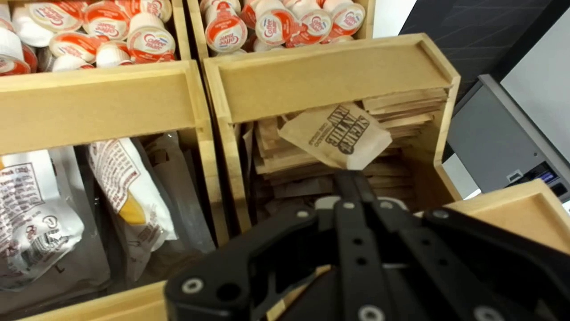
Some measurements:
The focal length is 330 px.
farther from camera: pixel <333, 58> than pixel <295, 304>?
Yep

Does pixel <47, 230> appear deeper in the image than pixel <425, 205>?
Nope

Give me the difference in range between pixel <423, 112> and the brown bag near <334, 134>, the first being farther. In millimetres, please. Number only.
37

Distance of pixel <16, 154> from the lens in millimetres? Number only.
173

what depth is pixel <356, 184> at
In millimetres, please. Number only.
147

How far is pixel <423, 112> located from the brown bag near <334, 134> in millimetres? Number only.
79

